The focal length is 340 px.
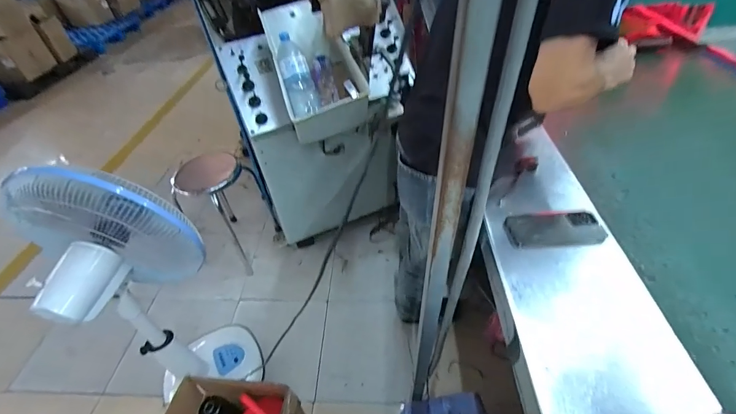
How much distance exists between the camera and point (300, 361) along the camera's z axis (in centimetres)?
131.8

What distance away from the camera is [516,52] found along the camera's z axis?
32.9cm

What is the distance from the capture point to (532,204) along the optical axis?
75.6cm

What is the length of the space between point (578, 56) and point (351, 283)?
49.98 inches

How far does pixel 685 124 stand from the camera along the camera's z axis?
1073 mm

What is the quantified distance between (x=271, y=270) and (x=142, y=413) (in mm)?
707

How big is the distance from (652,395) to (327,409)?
0.999m

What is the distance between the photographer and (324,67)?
1.109m

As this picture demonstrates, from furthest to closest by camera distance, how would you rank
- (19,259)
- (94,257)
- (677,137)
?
1. (19,259)
2. (677,137)
3. (94,257)

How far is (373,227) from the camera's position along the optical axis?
1764 millimetres

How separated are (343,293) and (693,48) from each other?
1.728 metres

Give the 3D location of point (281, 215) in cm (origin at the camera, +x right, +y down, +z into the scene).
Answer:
(-39.5, 4.0, 154.3)

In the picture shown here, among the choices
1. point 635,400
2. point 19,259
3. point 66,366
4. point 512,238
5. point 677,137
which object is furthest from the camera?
point 19,259

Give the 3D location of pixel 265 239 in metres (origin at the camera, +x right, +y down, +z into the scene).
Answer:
(-0.514, 0.161, 1.705)

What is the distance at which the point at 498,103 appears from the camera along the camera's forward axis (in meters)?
0.364

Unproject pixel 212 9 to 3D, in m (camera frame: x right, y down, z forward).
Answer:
(-0.606, -0.770, 1.332)

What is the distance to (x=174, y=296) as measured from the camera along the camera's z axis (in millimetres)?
1539

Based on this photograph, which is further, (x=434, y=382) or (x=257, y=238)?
(x=257, y=238)

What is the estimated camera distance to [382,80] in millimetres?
1293

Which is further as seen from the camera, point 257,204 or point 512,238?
point 257,204

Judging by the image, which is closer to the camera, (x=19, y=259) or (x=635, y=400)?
(x=635, y=400)

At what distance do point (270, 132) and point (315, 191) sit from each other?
430mm

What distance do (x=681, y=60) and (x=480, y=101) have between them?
1.573 metres
